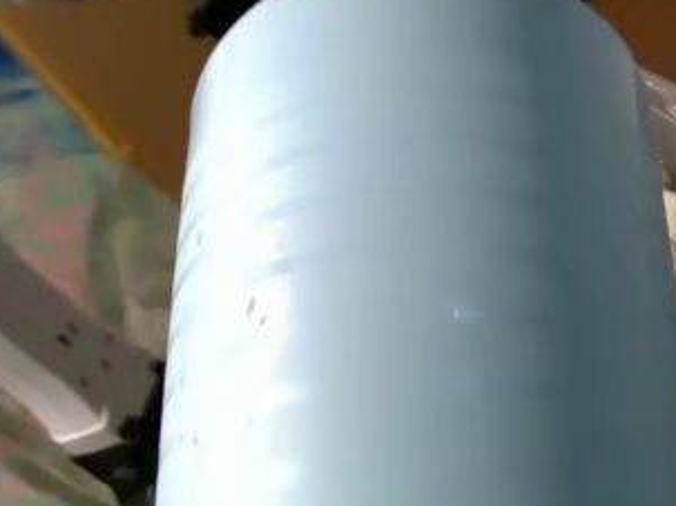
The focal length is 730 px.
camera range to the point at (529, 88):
83 millimeters.
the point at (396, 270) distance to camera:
73 millimeters.
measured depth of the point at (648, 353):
78 millimeters.
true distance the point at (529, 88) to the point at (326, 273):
32 millimeters.
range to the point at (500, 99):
81 millimeters.
